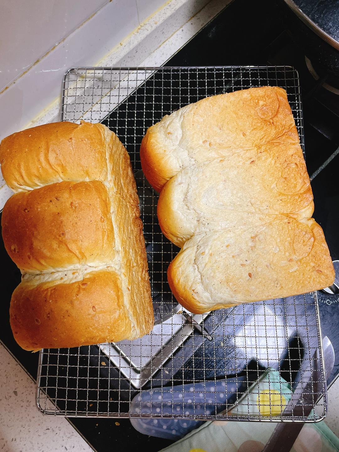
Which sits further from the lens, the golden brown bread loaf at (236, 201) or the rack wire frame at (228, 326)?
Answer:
My answer is the rack wire frame.
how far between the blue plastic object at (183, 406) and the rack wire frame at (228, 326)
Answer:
Looks like 3.8 inches.
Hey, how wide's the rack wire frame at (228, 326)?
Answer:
Maybe 11.7 inches.
